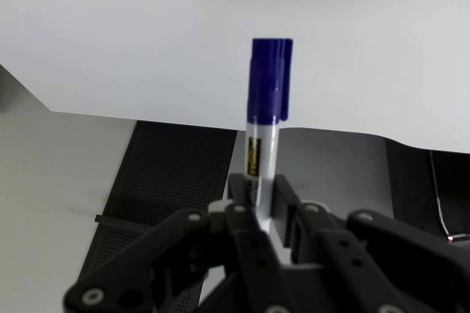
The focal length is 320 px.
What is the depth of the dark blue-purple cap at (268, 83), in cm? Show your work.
True size ≈ 3.7 cm
Opposite edges: (266, 124), (272, 39)
Size in pixels = sqrt((272 - 266)^2 + (124 - 39)^2) = 85 px
Depth = focal length * true size / size in pixels = 320 * 3.7 / 85 = 13.9 cm
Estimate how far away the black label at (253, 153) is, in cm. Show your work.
True size ≈ 1.8 cm
Opposite edges: (252, 175), (254, 138)
Size in pixels = sqrt((254 - 252)^2 + (175 - 138)^2) = 37 px
Depth = focal length * true size / size in pixels = 320 * 1.8 / 37 = 15.6 cm
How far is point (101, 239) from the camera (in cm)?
89.0
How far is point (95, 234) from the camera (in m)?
0.896
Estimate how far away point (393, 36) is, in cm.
34.8
